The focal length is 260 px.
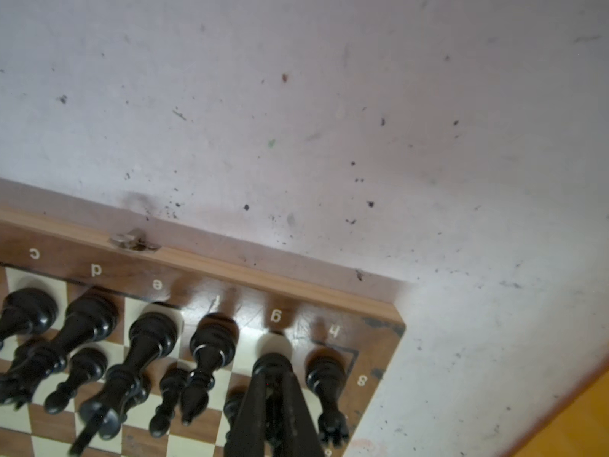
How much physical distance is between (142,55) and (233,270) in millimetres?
82

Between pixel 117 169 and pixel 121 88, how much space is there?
0.029 metres

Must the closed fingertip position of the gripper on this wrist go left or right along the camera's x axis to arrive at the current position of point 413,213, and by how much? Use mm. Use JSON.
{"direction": "right", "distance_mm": 56}

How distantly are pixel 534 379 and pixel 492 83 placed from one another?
0.137 meters

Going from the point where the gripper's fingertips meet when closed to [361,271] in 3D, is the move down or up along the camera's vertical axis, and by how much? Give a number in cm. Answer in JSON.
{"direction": "up", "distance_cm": 3.6}

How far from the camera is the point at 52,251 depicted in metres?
0.091

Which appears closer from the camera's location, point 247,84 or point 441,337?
point 247,84

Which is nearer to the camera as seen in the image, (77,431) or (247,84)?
(247,84)

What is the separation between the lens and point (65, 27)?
8.3cm

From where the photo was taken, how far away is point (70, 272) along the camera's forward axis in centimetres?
9.4

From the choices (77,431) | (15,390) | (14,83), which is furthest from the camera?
(77,431)

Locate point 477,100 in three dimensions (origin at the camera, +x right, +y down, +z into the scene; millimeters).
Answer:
(60, -42, 101)

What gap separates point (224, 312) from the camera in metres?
0.104

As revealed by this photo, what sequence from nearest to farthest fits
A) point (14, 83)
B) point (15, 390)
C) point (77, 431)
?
point (15, 390) < point (14, 83) < point (77, 431)

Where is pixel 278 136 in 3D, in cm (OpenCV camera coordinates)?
(-1.1, -3.3, 9.9)

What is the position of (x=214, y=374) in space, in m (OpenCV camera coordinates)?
(-0.043, 0.065, 0.114)

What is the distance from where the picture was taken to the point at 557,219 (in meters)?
0.117

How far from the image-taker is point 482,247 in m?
0.119

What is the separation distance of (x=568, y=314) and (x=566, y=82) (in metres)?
0.095

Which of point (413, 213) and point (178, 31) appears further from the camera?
point (413, 213)

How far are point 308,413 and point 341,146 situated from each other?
85 millimetres

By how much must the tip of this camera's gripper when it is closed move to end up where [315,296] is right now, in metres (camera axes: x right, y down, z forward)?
(0.017, -0.027, 0.018)

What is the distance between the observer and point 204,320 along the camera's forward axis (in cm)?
10.5

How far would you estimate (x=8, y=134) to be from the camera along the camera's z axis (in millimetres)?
91

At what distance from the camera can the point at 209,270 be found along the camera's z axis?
0.334 feet

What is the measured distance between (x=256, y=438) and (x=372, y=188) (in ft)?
0.289

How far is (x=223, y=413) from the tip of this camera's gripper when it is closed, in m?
0.046
